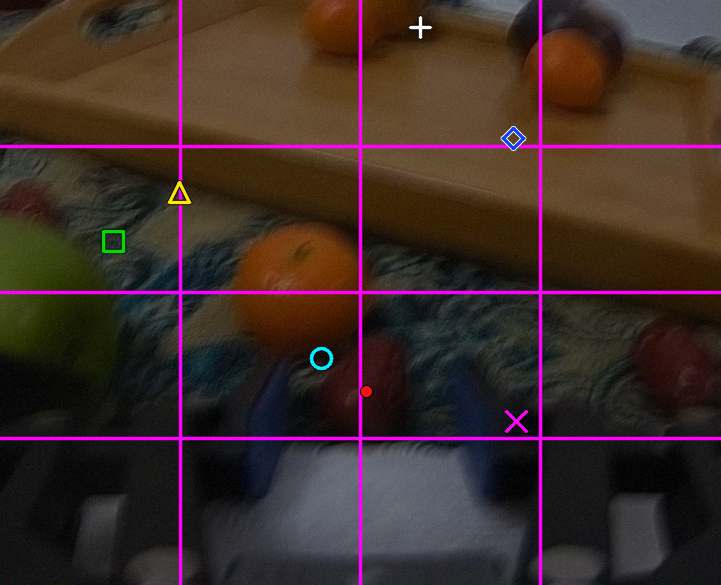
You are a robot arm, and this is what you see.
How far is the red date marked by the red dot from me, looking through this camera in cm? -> Close to 16.0 cm.
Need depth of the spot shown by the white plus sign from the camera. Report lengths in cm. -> Roughly 42.8 cm.
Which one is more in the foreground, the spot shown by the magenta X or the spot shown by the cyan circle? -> the spot shown by the magenta X
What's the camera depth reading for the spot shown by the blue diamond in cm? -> Somewhere near 29.2 cm.
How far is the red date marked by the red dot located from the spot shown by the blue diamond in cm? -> Around 17.2 cm, point to point.
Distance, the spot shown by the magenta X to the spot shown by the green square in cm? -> I get 16.8 cm.
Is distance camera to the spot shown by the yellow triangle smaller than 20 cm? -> No.
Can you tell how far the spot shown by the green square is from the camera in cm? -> 22.9 cm or so.
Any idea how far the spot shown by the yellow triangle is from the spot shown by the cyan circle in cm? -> Roughly 10.3 cm.
